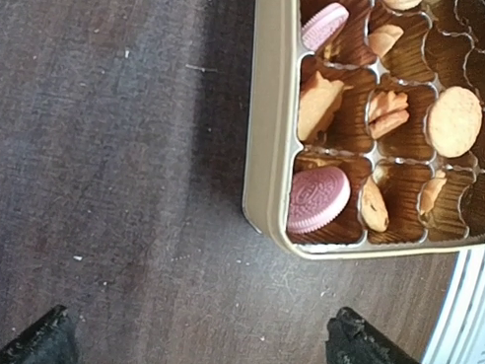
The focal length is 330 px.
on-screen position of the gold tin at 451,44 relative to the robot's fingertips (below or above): above
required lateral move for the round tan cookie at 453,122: right
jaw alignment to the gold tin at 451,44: right by 160 mm and up by 86 mm
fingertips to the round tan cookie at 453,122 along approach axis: 85 mm
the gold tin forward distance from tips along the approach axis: 117 mm
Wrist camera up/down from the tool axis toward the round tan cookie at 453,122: up
